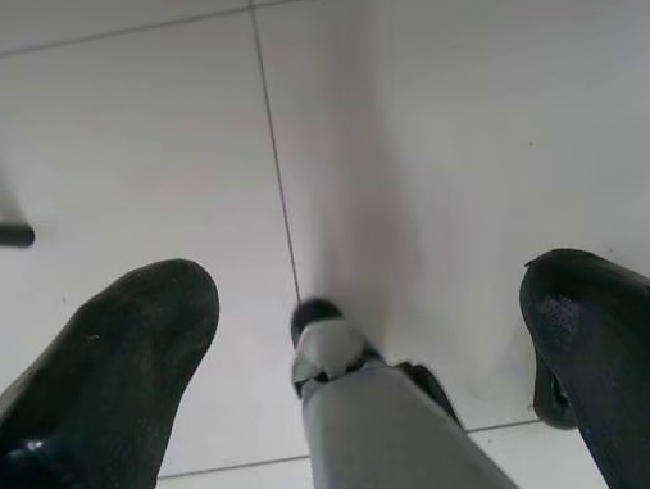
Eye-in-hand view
estimated 3D distance, point (249, 430) to point (287, 203):
11 inches
measured depth of point (427, 266):
24 inches
range to point (262, 31):
24 inches
point (249, 430) to point (532, 266) depth separation:
20 inches
